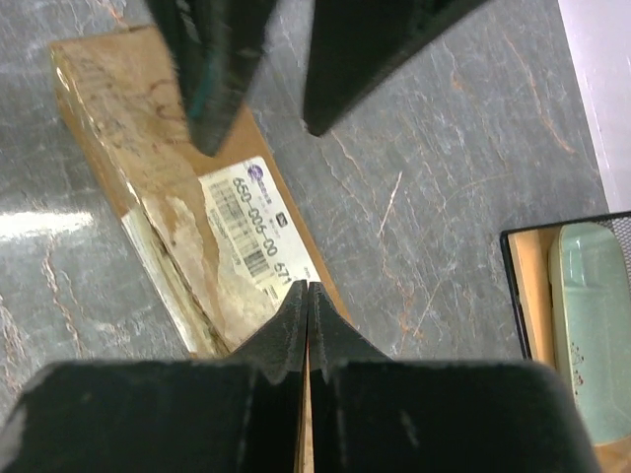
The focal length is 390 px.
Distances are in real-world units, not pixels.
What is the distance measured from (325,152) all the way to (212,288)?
0.170 metres

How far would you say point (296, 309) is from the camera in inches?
4.41

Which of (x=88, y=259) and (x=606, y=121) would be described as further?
(x=606, y=121)

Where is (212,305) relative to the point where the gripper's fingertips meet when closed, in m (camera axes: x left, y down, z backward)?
(0.043, 0.009, -0.020)

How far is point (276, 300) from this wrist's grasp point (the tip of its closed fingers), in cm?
4.5

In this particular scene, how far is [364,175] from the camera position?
12.63 inches

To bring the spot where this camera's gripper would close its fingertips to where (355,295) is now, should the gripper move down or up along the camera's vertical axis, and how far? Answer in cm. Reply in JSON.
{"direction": "down", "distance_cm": 2.4}

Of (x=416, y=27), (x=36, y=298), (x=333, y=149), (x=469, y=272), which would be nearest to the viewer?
(x=416, y=27)

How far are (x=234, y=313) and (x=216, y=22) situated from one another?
125mm

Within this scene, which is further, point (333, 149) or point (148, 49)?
point (333, 149)

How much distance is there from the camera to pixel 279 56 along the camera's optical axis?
297 millimetres

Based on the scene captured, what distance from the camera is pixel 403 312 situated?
321mm

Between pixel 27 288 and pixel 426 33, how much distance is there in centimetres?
21.9

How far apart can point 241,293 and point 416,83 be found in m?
0.290

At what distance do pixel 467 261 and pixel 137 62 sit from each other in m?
0.317

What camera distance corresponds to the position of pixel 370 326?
0.303m

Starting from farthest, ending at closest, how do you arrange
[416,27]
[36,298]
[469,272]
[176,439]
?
[469,272]
[36,298]
[416,27]
[176,439]

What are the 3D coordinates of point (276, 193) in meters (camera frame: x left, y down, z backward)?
(0.019, -0.022, -0.198)

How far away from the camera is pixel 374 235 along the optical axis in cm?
31.7

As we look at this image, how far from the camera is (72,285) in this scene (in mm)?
209

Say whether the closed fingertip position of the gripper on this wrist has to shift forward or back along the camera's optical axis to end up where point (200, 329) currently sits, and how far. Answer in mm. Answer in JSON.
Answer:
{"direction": "forward", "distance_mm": 23}

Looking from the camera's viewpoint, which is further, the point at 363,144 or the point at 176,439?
the point at 363,144

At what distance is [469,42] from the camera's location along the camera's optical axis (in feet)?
1.388

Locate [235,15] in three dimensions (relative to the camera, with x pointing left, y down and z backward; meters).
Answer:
(0.016, -0.046, -0.078)

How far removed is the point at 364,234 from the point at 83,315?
0.201 meters

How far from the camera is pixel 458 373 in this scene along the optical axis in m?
0.034

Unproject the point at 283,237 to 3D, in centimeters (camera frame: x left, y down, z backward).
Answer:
(1.5, 0.0, -19.6)
